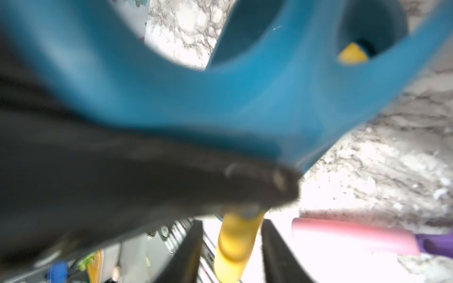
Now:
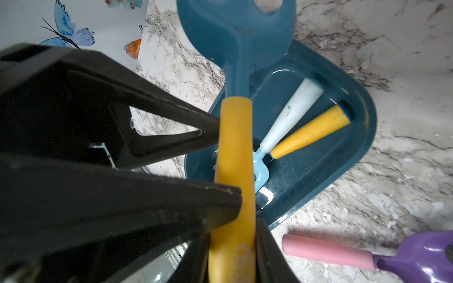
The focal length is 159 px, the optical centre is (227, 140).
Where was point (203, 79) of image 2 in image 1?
[201, 57]
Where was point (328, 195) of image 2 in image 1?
[347, 164]
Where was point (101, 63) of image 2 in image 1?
moved
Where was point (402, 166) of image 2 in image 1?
[450, 110]
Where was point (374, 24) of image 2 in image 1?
out of view
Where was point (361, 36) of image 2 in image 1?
out of view
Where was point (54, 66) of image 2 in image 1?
moved
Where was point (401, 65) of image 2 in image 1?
out of view
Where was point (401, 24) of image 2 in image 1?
out of view
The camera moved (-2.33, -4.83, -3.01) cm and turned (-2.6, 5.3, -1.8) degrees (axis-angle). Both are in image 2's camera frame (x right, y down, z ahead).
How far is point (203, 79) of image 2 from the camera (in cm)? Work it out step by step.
Same point in image 1: (201, 57)
Lens distortion: small, but non-square pixels can throw off triangulation
Depth ≈ 32.2 cm
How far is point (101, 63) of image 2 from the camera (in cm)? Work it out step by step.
Same point in image 1: it moved, so can't triangulate
Depth ≈ 7.0 cm
